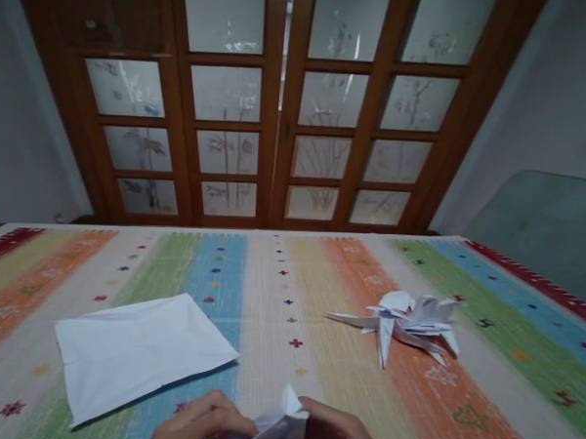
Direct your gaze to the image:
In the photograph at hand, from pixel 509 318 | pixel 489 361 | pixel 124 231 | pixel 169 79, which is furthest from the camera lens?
pixel 169 79

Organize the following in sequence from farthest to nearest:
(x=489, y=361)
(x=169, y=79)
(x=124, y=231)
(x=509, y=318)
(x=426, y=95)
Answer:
(x=426, y=95) > (x=169, y=79) > (x=124, y=231) > (x=509, y=318) > (x=489, y=361)

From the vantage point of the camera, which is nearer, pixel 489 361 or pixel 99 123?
pixel 489 361

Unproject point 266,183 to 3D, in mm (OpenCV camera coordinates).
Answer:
(-204, -342, 2325)

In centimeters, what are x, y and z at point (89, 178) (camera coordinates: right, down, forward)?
(-146.6, -39.1, 215.1)

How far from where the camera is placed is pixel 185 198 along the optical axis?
2.330 m

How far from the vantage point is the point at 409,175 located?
238.8 cm

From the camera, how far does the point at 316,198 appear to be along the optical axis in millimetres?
2473

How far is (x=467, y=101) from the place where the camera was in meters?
2.058

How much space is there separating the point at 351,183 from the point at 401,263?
170.7cm

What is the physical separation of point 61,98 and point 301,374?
2.428 m

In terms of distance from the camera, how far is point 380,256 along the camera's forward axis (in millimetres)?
790

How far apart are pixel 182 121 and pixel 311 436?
7.168 feet

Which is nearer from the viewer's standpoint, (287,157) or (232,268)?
(232,268)

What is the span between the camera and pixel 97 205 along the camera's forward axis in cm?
224.9

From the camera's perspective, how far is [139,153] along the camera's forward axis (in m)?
2.093

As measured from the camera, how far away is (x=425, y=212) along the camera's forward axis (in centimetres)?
248.3

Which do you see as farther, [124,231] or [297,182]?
[297,182]

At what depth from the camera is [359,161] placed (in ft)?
7.567

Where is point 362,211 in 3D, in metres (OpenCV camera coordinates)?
(0.539, -0.070, 2.511)

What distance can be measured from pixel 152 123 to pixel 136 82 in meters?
0.278

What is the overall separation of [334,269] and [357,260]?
9.1cm

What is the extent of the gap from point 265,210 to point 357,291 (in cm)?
191.8
